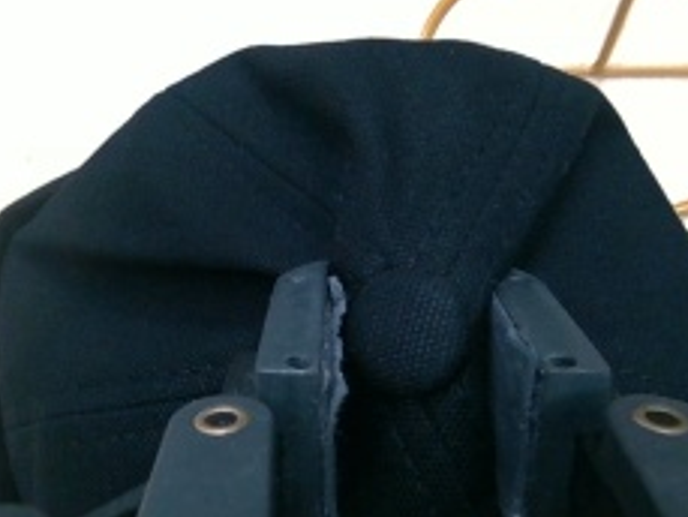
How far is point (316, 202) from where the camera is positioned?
12.7 centimetres

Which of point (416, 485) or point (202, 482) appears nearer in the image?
point (202, 482)

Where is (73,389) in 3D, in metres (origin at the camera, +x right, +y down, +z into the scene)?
(-0.050, 0.024, 0.118)

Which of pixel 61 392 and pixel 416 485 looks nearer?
pixel 416 485

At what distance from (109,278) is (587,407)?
0.10 metres

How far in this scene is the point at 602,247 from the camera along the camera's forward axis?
0.410 feet

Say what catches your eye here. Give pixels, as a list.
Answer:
- cap [196,220]

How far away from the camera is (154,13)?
327 mm

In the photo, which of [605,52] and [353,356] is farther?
[605,52]

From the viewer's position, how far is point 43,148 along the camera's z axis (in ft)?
0.95

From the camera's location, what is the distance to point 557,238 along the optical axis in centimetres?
12.3

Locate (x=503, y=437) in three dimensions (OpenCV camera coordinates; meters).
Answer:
(0.022, 0.024, 0.088)

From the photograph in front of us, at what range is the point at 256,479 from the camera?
6.1 cm

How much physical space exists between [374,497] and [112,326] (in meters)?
0.06

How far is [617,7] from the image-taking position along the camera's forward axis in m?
0.32

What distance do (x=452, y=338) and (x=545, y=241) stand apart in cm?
3.8

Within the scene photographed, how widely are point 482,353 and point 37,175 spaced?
0.25 meters

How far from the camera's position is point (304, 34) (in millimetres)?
316
